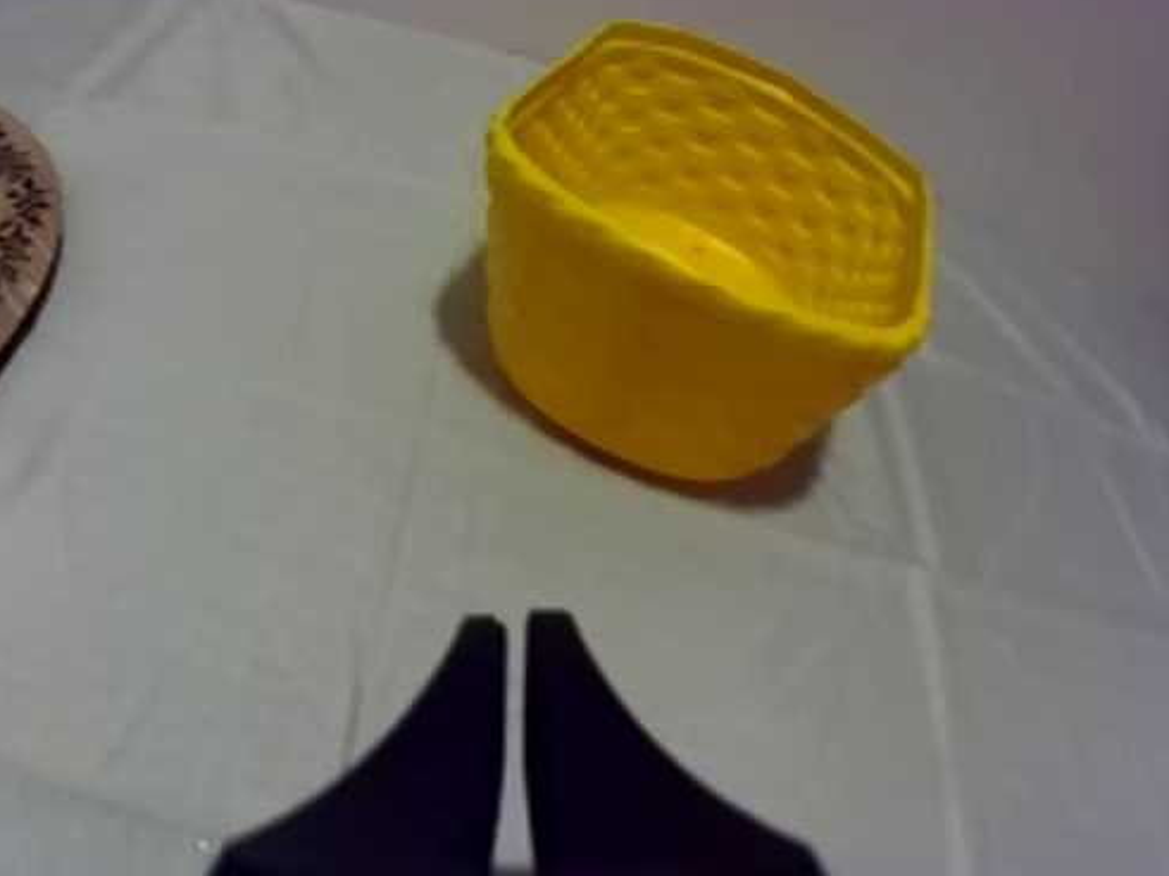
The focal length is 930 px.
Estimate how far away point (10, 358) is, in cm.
31.3
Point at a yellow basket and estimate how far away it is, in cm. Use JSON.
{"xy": [713, 215], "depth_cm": 49.2}
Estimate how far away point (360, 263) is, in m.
0.408
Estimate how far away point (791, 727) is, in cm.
31.1
